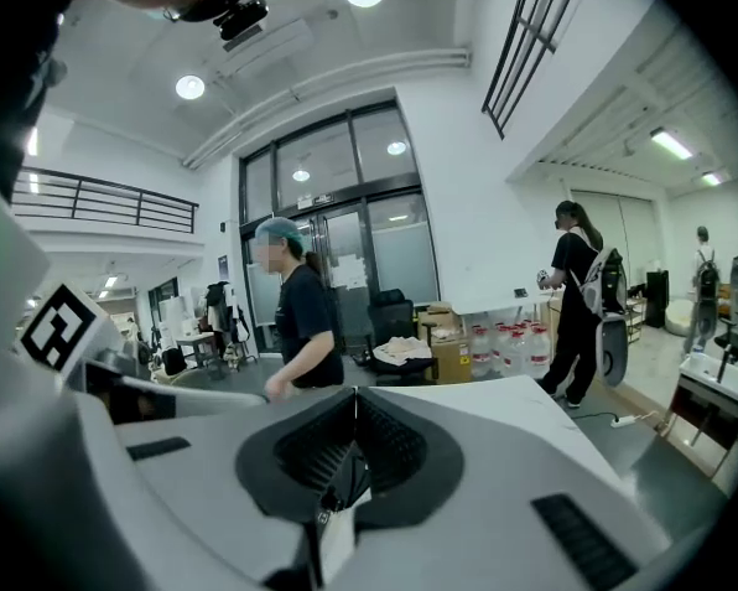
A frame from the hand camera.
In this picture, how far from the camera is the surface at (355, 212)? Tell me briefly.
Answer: Estimated at 2.87 metres.
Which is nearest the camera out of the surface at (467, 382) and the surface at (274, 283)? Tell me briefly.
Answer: The surface at (467, 382), I think.
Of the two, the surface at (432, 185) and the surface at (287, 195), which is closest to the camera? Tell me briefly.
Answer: It looks like the surface at (432, 185) is nearer.
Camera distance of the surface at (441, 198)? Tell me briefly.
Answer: That's 2.34 metres.
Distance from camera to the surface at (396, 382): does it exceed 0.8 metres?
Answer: Yes
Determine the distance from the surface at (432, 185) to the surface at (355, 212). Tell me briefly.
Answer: ~1.24 metres
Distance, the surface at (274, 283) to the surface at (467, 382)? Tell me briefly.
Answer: Roughly 3.40 metres.
